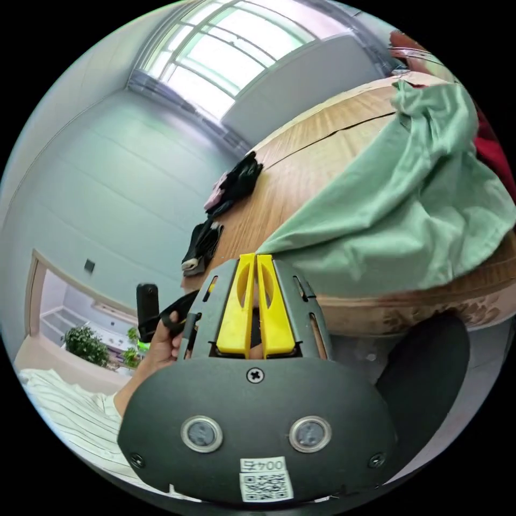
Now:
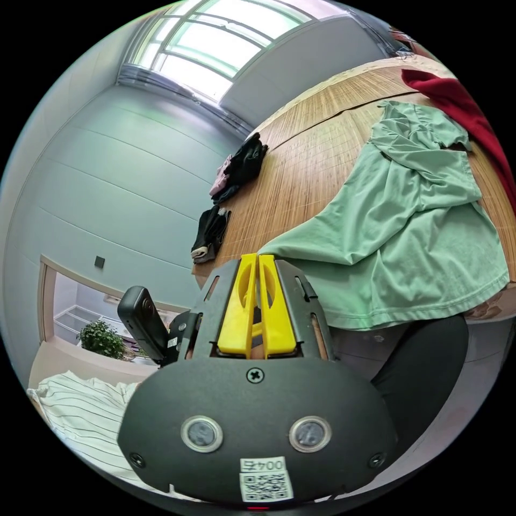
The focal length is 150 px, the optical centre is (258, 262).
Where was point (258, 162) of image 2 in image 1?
[253, 179]
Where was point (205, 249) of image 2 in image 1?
[195, 262]
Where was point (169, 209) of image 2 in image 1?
[163, 221]
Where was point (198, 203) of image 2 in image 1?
[191, 219]
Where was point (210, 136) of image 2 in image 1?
[209, 152]
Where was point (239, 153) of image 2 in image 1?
[236, 169]
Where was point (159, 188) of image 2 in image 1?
[155, 199]
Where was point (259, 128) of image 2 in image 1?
[257, 147]
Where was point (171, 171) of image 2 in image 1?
[168, 183]
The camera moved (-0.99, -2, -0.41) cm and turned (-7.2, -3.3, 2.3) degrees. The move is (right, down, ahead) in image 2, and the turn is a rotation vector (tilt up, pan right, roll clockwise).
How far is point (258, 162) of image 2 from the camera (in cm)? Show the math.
Same point in image 1: (253, 179)
Lens distortion: too large to triangulate
Depth ~ 91.3 cm
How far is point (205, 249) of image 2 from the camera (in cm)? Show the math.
Same point in image 1: (195, 262)
Lens distortion: small
Corrected for the turn = (195, 262) rotated by (7.2, 3.3, -2.3) degrees = (204, 246)
Shift in y = 246 - 249 = -3 px, too small to triangulate
Depth ~ 99.8 cm
